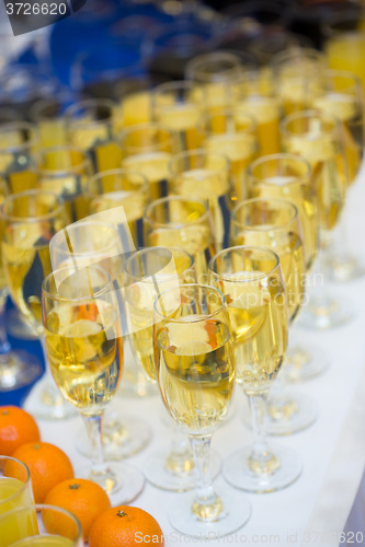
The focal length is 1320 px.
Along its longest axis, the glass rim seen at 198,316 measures 0.052 meters.
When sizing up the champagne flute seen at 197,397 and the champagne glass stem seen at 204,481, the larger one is the champagne flute.
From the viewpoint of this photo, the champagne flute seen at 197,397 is 0.966 meters away.
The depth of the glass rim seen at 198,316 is 1.005 meters.
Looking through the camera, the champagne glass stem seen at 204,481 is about 1.049 meters away.
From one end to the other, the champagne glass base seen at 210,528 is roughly 0.064 meters.
